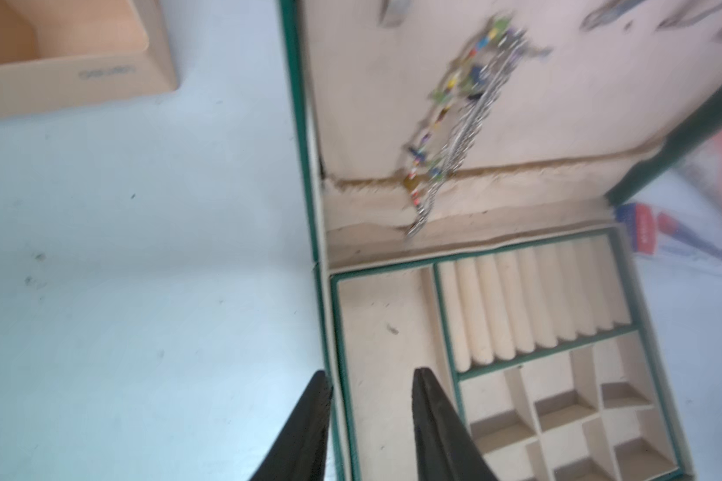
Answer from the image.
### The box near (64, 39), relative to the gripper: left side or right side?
left

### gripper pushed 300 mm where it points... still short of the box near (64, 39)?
no

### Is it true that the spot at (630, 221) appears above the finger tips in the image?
yes

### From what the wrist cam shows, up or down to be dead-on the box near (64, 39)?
up

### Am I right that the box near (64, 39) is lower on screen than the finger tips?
no

